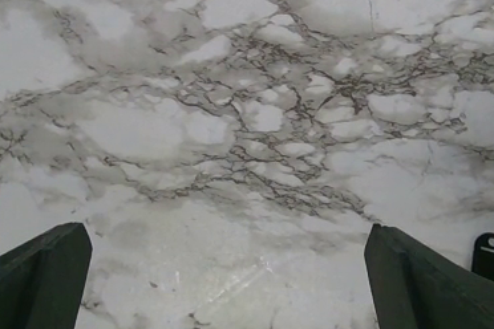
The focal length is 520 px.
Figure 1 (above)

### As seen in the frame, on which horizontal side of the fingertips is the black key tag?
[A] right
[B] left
[A] right

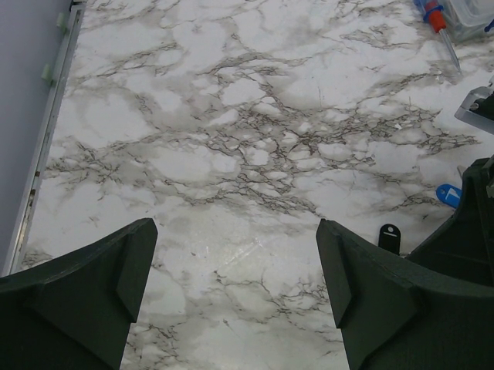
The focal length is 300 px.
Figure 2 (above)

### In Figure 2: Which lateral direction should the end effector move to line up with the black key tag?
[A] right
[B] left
[A] right

